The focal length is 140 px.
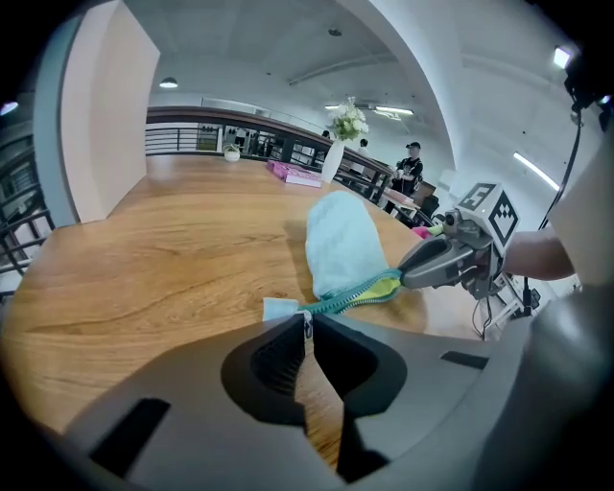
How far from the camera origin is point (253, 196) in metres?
0.298

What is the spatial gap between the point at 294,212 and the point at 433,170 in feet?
16.472

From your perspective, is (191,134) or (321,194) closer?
(321,194)

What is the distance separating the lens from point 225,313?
10.5cm

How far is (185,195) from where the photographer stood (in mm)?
222

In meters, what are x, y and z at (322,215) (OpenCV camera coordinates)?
(0.020, -0.039, 0.196)

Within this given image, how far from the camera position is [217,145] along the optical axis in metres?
3.589

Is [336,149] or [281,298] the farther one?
[336,149]

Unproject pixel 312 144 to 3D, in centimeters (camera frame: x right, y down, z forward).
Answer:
(2.9, -66.1, 85.0)

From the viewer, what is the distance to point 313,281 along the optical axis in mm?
163

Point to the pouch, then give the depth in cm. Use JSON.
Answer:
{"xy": [342, 244], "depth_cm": 17.9}

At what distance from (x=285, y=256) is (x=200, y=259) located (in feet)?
0.328

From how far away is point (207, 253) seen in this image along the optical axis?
0.145 meters

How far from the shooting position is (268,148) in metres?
3.883

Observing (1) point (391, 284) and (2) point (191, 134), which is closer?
(1) point (391, 284)

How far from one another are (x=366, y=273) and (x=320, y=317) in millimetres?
102

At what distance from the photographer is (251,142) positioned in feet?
13.893

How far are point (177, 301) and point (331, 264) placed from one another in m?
0.157
